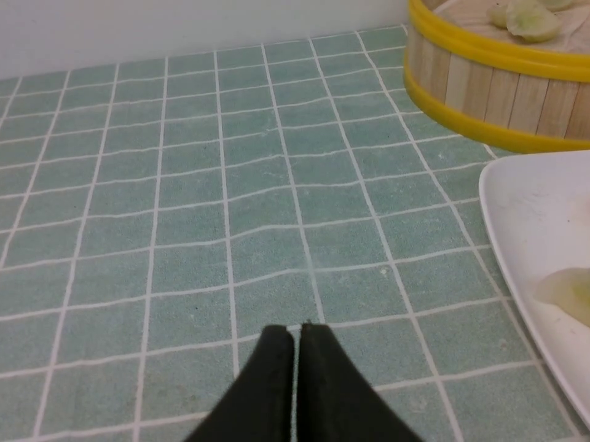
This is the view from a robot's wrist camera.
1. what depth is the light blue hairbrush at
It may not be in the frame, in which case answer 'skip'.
skip
2. distance from camera to the basket? It may not be in the frame, in which case answer 'skip'.
About 14.4 inches.
3. Please tell me the depth of the plate as seen from the camera. It may not be in the frame, in which case answer 'skip'.
About 13.2 inches.
